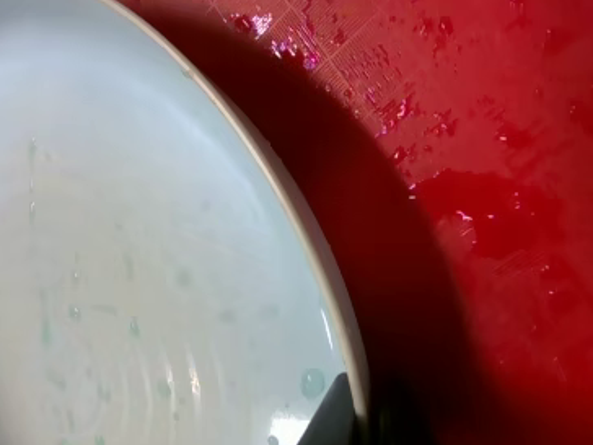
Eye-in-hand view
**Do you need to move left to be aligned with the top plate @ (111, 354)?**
Yes.

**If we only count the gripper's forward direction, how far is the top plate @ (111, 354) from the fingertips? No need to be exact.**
Roughly 2 cm ahead of the tips.

